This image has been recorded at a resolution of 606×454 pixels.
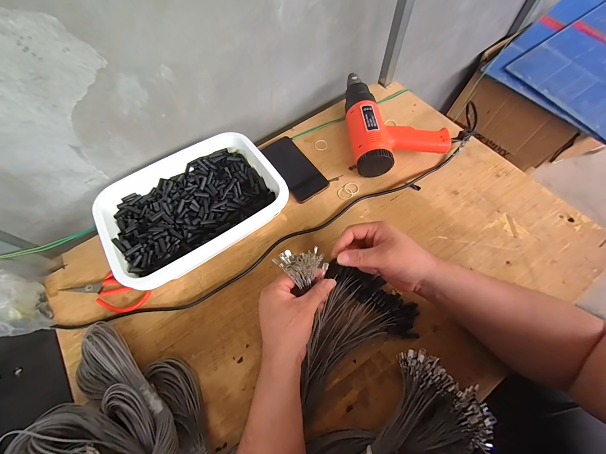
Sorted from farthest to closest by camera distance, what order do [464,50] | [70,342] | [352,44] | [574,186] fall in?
1. [574,186]
2. [464,50]
3. [352,44]
4. [70,342]

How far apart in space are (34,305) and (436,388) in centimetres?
64.3

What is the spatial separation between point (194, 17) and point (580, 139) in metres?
1.336

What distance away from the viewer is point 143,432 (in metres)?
0.325

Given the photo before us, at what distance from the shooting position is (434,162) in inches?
21.72

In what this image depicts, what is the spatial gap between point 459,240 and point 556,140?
926mm

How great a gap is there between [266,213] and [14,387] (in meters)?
0.559

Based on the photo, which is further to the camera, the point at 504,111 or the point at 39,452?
the point at 504,111

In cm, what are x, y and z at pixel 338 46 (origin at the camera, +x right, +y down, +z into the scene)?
(8.5, -43.1, 61.5)

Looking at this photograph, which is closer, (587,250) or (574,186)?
(587,250)

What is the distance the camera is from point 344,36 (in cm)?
60.4

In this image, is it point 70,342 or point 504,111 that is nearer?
point 70,342

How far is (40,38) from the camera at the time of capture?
12.91 inches

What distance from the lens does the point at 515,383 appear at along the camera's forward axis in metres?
0.442

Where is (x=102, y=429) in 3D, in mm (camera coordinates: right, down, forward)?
(-250, 253, 322)

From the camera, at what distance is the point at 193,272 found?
46.8 cm

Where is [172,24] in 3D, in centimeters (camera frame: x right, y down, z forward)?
(-20.2, -31.2, 39.8)

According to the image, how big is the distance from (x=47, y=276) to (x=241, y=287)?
35.6cm

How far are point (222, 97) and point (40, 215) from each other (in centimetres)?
40.7

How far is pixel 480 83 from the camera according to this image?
1.054 meters

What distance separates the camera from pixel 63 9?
323mm

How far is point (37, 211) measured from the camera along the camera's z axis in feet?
1.536

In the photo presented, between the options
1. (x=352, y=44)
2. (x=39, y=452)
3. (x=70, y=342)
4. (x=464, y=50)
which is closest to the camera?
(x=39, y=452)
